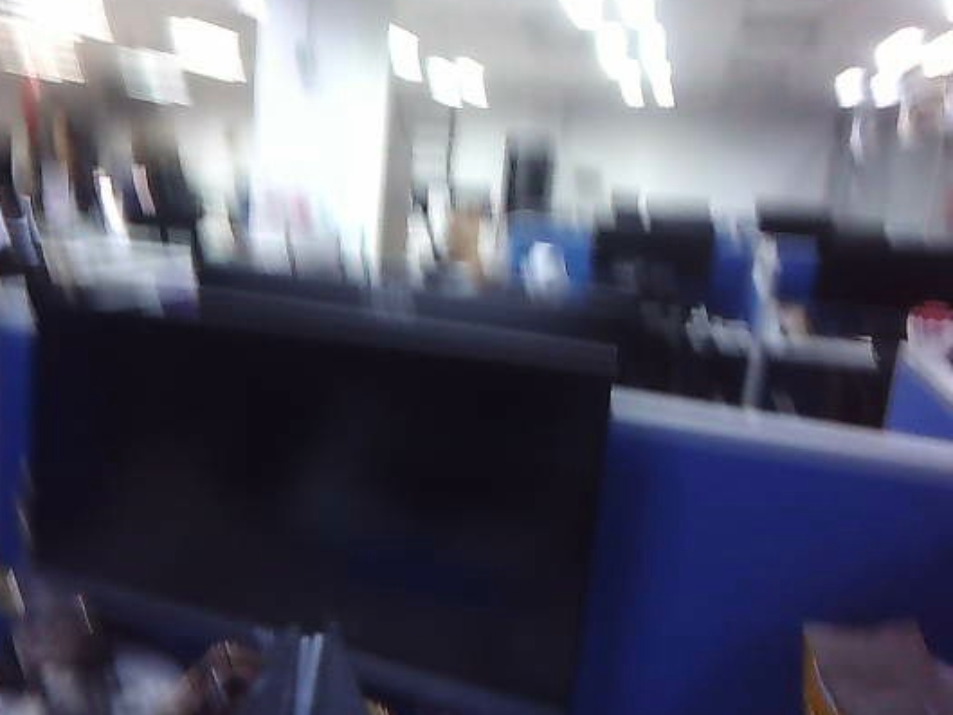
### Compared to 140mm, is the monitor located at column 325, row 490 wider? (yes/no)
yes

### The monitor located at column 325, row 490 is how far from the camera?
Approximately 79.8cm.

